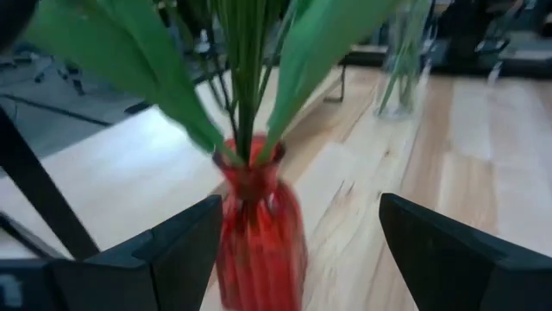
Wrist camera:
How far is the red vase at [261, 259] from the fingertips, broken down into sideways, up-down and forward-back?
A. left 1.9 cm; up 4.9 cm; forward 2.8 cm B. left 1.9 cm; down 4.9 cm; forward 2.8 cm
B
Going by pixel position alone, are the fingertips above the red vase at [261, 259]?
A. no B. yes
B
